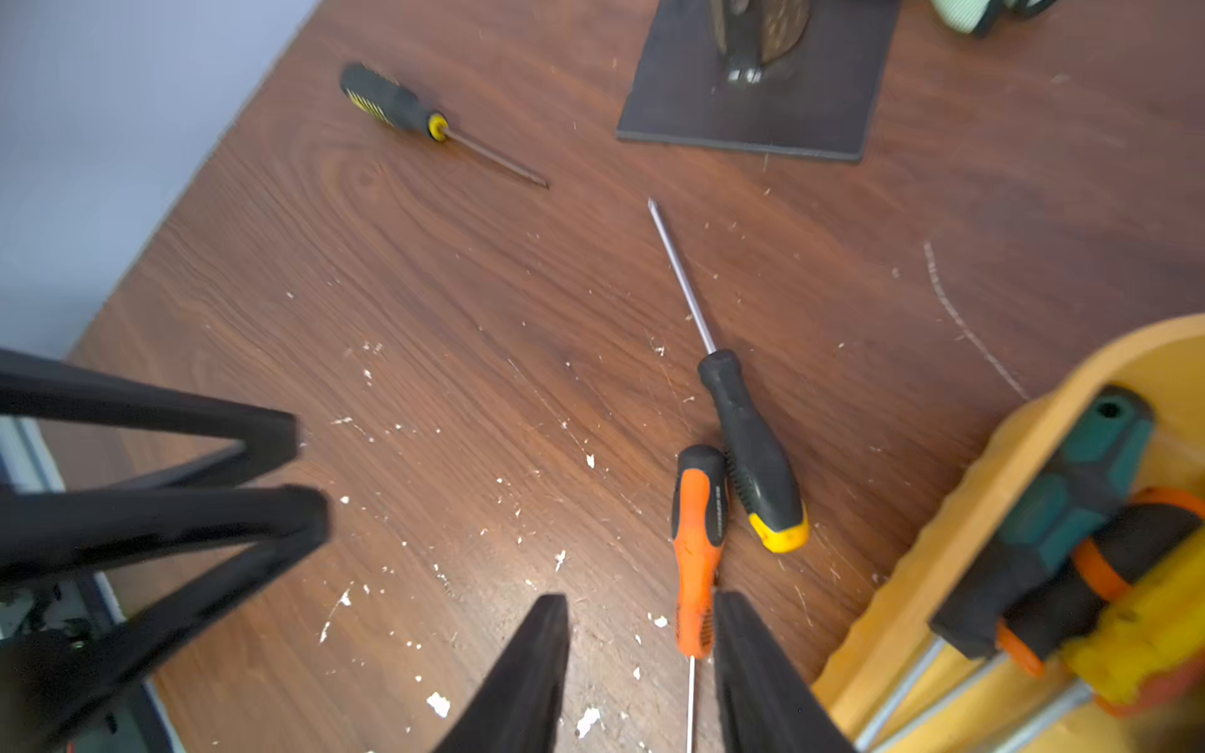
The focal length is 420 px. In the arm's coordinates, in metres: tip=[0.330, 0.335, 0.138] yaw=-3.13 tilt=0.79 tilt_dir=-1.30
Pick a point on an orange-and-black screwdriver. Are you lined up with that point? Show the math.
Orange-and-black screwdriver: at (696, 554)
Spot straight below the gripper: (679, 570)
Offset right in the picture ≈ 0.008 m
Offset up in the picture ≈ 0.007 m
Picture right, in the arm's axes = (cos(yaw), sin(yaw)) = (cos(-3.13), sin(-3.13)) = (-1.000, -0.012)
Picture up, in the arm's axes = (-sin(yaw), cos(yaw)) = (0.012, -1.000)
Move = offset right · picture right + offset up · picture up = 0.008 · (-1.000, -0.012) + 0.007 · (0.012, -1.000) = (-0.008, -0.007) m
New position = tip + move = (0.330, 0.335) + (-0.008, -0.007) = (0.322, 0.328) m
Distance to move = √((-0.008)² + (-0.007)²) = 0.011 m
Lined up (within 0.02 m)? 0.011 < 0.02, so yes
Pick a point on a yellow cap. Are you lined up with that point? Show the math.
Yellow cap: at (787, 539)
Spot straight below the gripper: (679, 570)
Offset right in the picture ≈ 0.045 m
Offset up in the picture ≈ 0.013 m
Picture right, in the arm's axes = (cos(yaw), sin(yaw)) = (cos(-3.13), sin(-3.13)) = (-1.000, -0.012)
Picture up, in the arm's axes = (-sin(yaw), cos(yaw)) = (0.012, -1.000)
Move = offset right · picture right + offset up · picture up = 0.045 · (-1.000, -0.012) + 0.013 · (0.012, -1.000) = (-0.045, -0.014) m
New position = tip + move = (0.330, 0.335) + (-0.045, -0.014) = (0.285, 0.321) m
Distance to move = √((-0.045)² + (-0.014)²) = 0.047 m
Lined up (within 0.02 m)? 0.047 ≥ 0.02, so no
